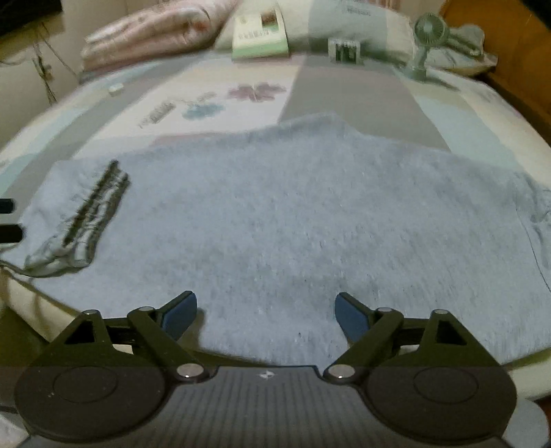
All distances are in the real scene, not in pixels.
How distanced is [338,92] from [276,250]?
1.184 ft

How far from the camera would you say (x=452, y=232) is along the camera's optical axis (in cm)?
17.4

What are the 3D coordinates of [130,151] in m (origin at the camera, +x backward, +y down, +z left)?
(-0.311, -0.121, 0.197)

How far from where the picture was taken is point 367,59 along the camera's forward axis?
22.43 inches

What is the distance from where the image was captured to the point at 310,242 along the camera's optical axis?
0.18 m

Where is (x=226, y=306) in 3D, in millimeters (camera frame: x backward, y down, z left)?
(-155, 44, 26)

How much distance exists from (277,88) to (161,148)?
25.8cm

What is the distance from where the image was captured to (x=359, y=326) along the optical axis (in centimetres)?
10.3

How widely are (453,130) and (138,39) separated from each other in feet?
3.96

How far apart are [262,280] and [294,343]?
4.7 centimetres

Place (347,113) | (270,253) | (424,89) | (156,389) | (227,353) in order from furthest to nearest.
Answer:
(424,89), (347,113), (270,253), (227,353), (156,389)

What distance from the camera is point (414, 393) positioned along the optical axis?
1.61 inches

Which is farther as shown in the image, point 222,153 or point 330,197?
point 222,153

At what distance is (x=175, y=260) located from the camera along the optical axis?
0.18 metres

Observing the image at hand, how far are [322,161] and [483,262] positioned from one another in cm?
17.8

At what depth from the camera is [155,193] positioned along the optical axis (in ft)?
0.77

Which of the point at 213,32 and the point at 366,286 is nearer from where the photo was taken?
the point at 366,286

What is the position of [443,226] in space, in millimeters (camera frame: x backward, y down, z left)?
(-178, -8, -147)

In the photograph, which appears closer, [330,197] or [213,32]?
[330,197]

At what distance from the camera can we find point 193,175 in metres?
0.25

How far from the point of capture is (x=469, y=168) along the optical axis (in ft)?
0.69

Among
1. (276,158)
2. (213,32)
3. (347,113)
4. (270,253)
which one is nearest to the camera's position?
(270,253)

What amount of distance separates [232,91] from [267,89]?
6.7 centimetres
